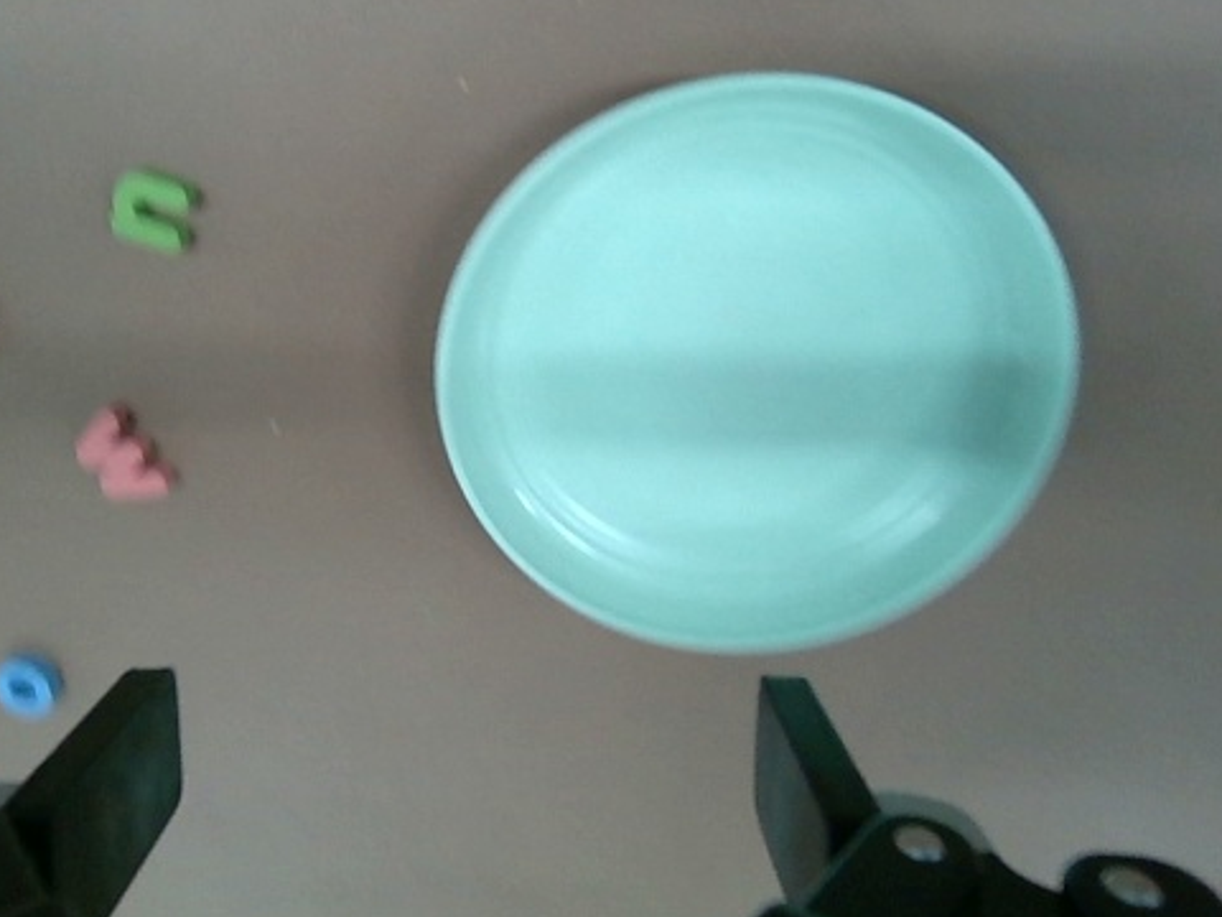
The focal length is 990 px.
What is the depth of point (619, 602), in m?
0.351
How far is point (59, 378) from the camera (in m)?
0.355
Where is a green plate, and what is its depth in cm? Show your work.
Pixel: (757, 368)
Edges: (436, 362), (1075, 362)
Apparent span = 1075 - 436 = 639 px
Actual span: about 19.6 cm
Depth = focal length * actual span / apparent span = 990 * 19.6 / 639 = 30.4 cm
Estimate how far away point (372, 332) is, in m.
0.340
